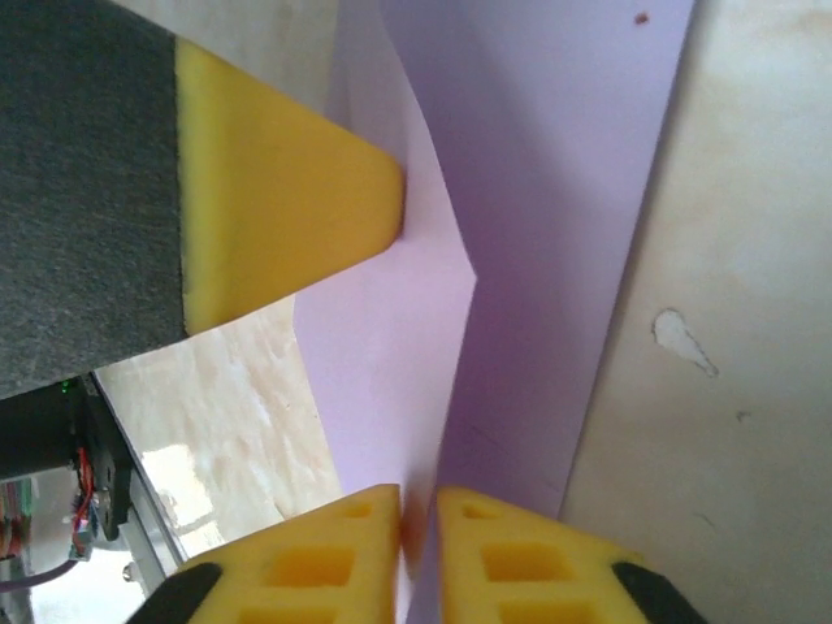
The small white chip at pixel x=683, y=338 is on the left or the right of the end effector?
right
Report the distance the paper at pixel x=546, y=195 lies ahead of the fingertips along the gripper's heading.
26 millimeters
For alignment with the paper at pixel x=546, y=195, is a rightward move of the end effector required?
yes
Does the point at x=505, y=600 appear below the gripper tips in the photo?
yes
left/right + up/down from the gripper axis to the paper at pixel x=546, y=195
24 millimeters right; 52 millimeters up
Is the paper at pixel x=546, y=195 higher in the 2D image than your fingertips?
yes
